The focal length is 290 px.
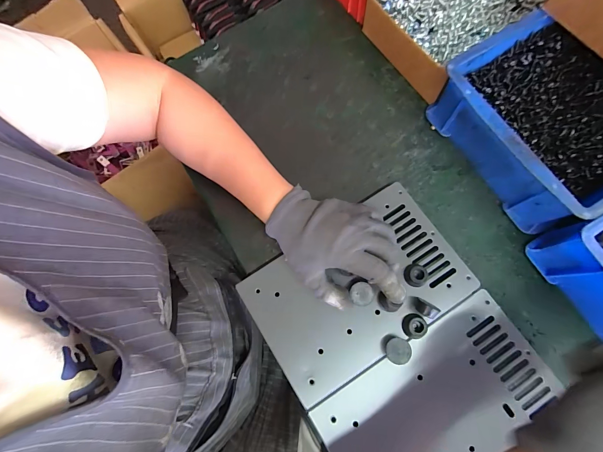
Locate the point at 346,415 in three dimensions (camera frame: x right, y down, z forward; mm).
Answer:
(45, 191, 295)

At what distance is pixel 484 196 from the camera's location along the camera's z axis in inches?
14.08

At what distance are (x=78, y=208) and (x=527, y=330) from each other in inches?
17.46

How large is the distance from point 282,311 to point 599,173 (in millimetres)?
368

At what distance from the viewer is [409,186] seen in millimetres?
367

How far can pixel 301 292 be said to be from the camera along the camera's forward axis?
1.076 ft

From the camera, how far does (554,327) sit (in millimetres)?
319

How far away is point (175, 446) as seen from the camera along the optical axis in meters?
0.323

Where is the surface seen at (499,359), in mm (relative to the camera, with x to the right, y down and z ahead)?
(203, 137, 301)

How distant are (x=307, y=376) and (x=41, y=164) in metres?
0.293

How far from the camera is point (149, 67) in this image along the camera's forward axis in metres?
0.293

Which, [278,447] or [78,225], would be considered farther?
[278,447]

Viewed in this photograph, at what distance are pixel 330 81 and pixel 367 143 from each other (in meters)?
0.110

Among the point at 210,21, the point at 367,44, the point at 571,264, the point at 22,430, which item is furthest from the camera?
the point at 210,21

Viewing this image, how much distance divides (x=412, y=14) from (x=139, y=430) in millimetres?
542

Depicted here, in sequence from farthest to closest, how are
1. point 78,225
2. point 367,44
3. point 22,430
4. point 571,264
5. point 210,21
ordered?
1. point 210,21
2. point 367,44
3. point 571,264
4. point 78,225
5. point 22,430

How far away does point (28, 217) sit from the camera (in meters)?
0.189

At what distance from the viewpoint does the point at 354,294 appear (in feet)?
1.028

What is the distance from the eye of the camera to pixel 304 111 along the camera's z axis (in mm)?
401

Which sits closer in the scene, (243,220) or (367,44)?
(243,220)

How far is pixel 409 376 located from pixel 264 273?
186 mm

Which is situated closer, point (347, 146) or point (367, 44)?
point (347, 146)

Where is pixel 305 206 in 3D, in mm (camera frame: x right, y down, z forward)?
(5, -21, 313)
